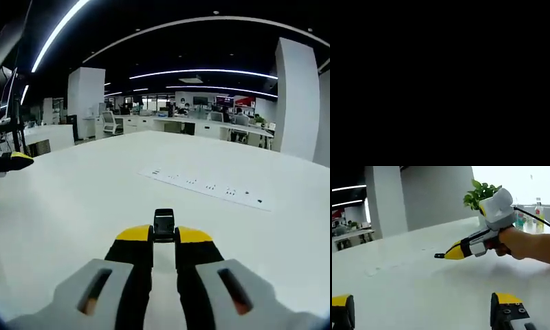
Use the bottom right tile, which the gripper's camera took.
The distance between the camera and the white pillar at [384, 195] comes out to 2.280 metres.
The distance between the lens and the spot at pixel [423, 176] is 2.882 metres.
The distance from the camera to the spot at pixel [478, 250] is 0.248 metres.
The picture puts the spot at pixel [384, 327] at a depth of 0.147 metres.
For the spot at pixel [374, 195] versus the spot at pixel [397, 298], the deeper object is the spot at pixel [374, 195].
